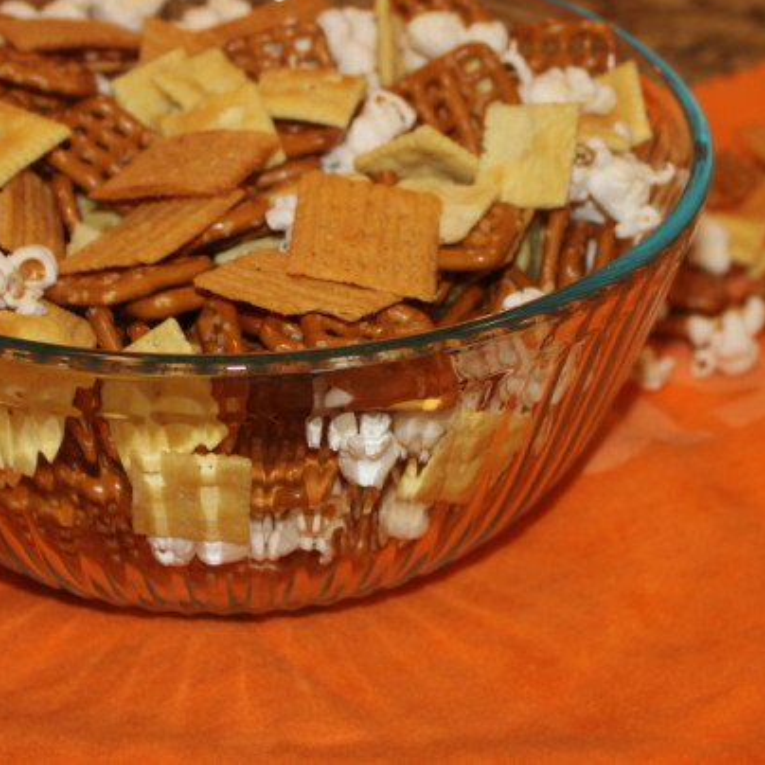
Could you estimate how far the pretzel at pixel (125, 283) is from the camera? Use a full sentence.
The z-distance from the camera to the pretzel at pixel (125, 283) is 16.2 in.
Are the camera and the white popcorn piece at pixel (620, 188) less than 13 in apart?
no
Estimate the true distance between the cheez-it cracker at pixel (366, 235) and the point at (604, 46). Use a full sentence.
distance from the cheez-it cracker at pixel (366, 235) to the point at (604, 46) is roughly 3.6 in
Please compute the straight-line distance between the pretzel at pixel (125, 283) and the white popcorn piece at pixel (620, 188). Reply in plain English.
Straight-line distance, the pretzel at pixel (125, 283) to the white popcorn piece at pixel (620, 188): 3.7 in.
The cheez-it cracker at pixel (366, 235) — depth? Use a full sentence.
The picture puts the cheez-it cracker at pixel (366, 235) at a depth of 16.4 in.
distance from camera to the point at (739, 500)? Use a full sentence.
In camera coordinates, the point at (739, 500) has a depth of 18.1 in.
